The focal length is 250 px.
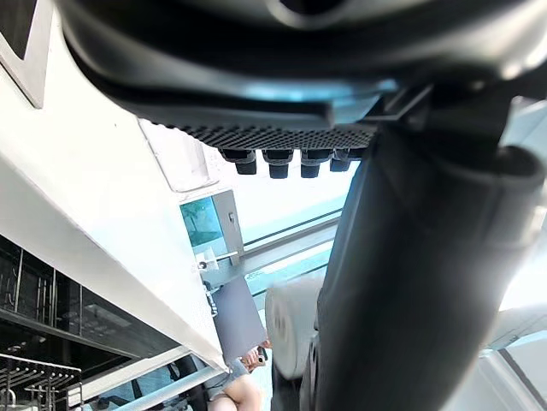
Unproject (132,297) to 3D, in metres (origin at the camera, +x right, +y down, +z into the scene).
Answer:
(-0.171, 0.088, 0.283)

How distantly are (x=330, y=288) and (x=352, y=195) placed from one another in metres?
0.029

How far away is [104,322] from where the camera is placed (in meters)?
0.380

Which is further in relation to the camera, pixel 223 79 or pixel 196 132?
pixel 196 132

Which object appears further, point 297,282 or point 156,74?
point 297,282

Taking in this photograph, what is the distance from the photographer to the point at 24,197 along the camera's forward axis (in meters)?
0.149

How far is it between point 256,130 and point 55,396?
72.3 centimetres

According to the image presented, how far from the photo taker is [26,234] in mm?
167

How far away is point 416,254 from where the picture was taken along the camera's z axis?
5.0cm

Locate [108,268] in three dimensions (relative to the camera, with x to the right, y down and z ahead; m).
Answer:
(-0.162, 0.046, 0.232)

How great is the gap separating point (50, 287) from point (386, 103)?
0.361 metres

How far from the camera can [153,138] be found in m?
0.726

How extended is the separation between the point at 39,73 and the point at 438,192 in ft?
0.904

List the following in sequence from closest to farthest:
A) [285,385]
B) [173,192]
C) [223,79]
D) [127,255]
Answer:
[223,79], [285,385], [127,255], [173,192]

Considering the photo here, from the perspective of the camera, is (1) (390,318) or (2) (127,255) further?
(2) (127,255)

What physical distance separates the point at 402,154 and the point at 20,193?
203mm

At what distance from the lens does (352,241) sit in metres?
0.063

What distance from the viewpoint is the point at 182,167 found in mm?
856

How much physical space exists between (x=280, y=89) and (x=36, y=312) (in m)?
0.393

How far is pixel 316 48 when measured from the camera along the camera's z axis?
0.132 ft

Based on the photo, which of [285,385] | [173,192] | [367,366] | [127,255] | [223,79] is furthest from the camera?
[173,192]

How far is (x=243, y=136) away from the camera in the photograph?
70 millimetres

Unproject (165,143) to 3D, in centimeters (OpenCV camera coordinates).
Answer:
(-35.8, -22.3, 75.8)
